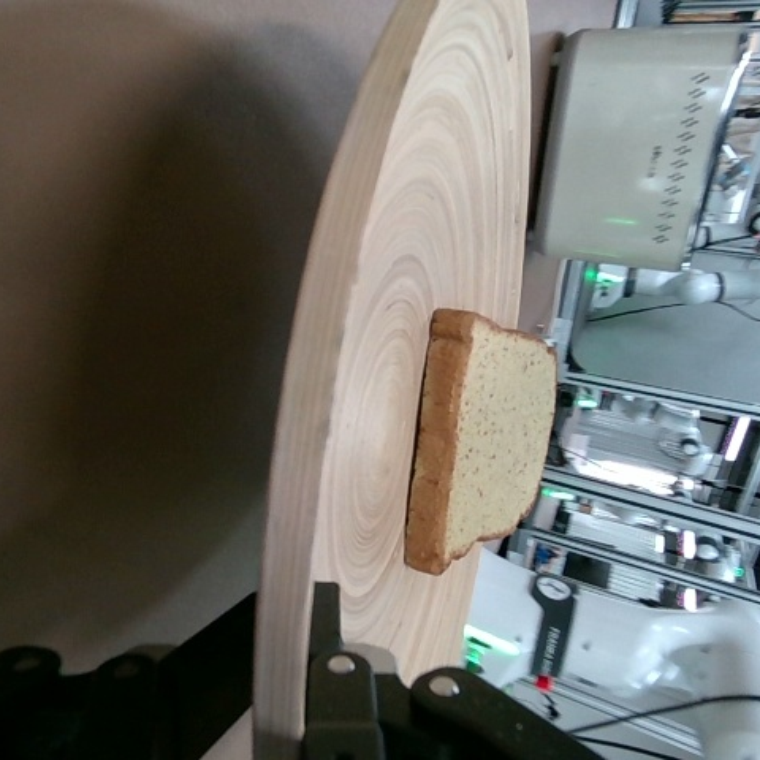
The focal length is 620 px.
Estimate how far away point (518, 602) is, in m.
0.754
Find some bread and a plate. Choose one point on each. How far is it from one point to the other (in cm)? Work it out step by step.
Bread: at (486, 436), depth ≈ 26.4 cm
Plate: at (399, 317), depth ≈ 21.0 cm
Gap across the image ≈ 6.3 cm
Depth gap = 26.4 - 21.0 = 5.4 cm
Distance = √(gap across the image² + depth gap²) = √(6.3² + 5.4²) = 8.3 cm
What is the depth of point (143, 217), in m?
0.163
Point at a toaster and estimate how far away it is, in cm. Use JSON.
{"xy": [637, 143], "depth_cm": 62.7}
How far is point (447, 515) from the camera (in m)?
0.244
